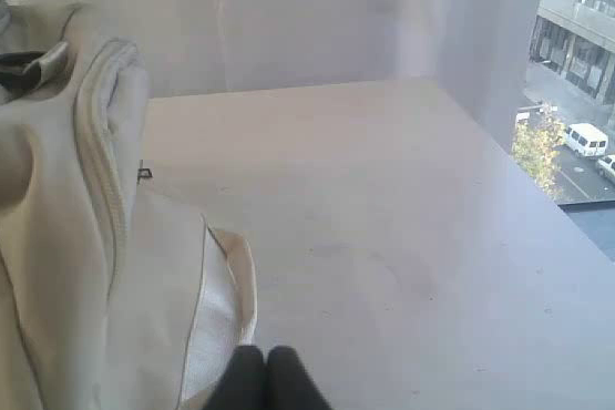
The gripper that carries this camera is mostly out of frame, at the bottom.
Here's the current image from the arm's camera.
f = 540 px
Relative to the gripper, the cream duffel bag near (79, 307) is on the left.
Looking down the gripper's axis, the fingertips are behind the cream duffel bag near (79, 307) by 55 mm.
